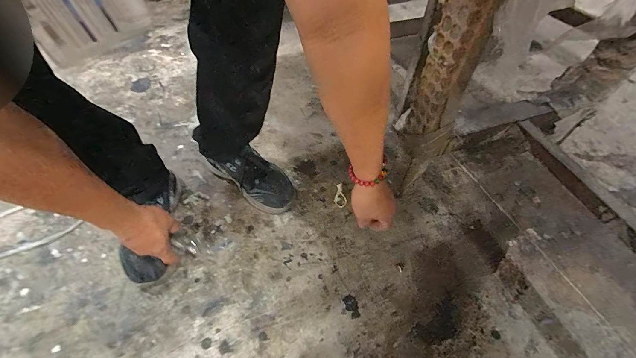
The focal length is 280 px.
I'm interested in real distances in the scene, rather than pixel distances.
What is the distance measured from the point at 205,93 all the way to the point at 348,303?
0.465m

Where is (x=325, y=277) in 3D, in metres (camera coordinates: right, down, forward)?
(0.014, 0.192, 0.548)

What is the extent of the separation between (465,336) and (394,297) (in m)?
0.130

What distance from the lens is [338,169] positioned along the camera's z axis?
718mm

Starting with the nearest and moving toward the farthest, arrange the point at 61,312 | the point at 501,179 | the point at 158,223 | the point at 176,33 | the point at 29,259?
the point at 158,223, the point at 61,312, the point at 29,259, the point at 501,179, the point at 176,33

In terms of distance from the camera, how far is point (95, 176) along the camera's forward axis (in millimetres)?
357

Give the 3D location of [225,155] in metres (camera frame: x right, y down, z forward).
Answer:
(-0.202, -0.051, 0.612)

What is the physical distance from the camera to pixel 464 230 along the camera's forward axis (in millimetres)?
618

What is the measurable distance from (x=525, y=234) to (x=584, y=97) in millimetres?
315

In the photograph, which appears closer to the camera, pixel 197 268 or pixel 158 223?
pixel 158 223

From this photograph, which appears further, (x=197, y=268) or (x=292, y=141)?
(x=292, y=141)

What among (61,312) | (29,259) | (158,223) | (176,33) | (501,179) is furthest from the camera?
(176,33)

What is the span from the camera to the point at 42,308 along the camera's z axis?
19.55 inches

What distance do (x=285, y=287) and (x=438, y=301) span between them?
0.287 meters

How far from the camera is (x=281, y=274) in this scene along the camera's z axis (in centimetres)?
54.6

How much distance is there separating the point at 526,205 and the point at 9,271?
1097 millimetres

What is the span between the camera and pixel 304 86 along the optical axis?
92.7 centimetres

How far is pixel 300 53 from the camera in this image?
1072 millimetres

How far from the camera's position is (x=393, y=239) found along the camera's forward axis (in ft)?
1.945

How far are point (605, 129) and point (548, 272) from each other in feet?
1.966

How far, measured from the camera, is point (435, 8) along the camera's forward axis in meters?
0.544

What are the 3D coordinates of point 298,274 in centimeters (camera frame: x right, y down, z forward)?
(-3.9, 18.7, 54.9)

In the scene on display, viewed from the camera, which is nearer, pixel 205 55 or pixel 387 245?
pixel 205 55
